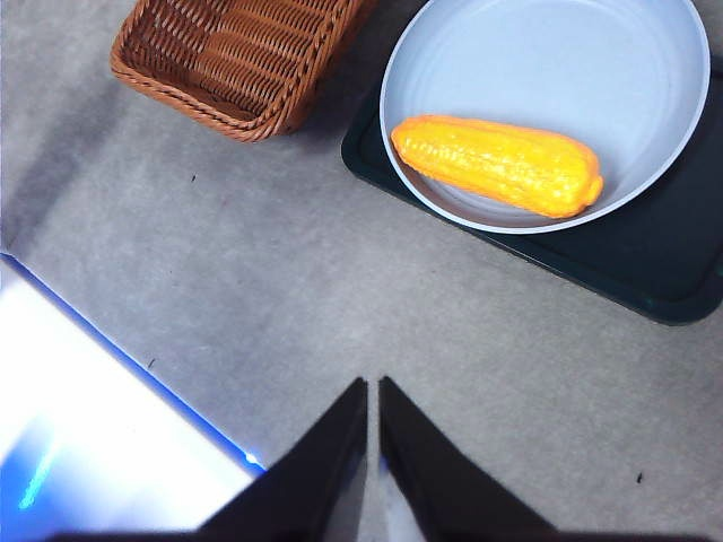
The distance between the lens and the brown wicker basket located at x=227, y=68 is 43.9 centimeters.
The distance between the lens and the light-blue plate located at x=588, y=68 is 33.8 centimeters.
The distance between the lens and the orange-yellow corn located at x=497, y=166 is 30.1 centimeters.
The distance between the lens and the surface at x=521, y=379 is 31.2 centimeters.
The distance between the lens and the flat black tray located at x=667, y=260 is 29.7 centimeters.
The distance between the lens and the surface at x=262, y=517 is 6.7 centimeters.
